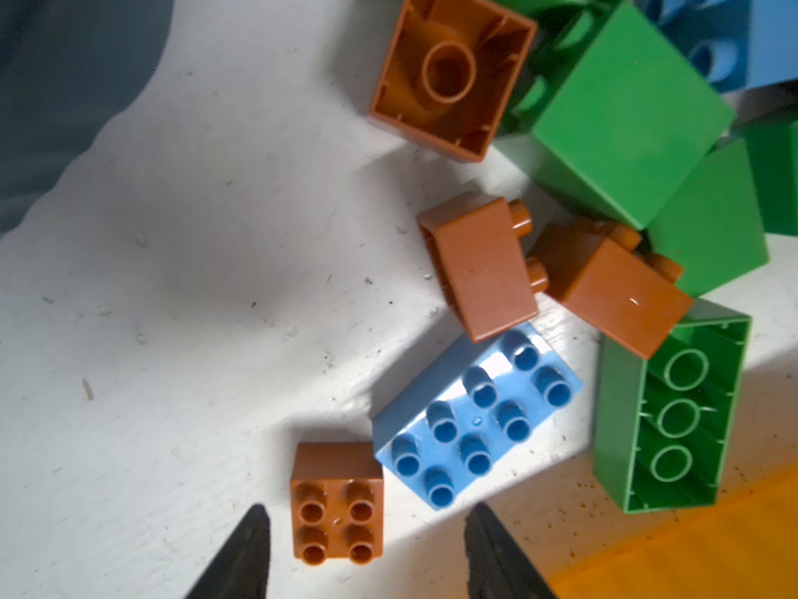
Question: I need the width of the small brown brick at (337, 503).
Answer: The small brown brick at (337, 503) is roughly 3.1 cm across.

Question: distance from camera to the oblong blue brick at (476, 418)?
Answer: The distance from the camera to the oblong blue brick at (476, 418) is 12.7 cm.

